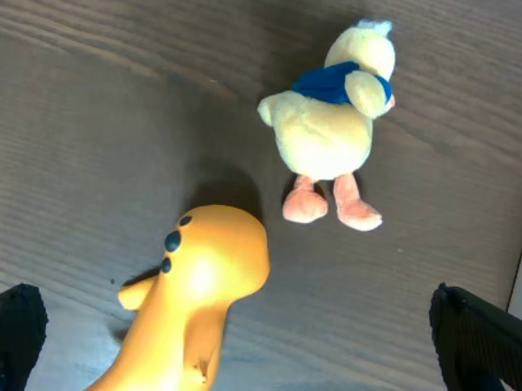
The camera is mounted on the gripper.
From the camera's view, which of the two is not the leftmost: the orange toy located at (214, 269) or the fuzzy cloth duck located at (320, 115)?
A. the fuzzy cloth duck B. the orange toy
A
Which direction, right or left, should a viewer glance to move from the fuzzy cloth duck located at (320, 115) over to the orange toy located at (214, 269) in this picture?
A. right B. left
B
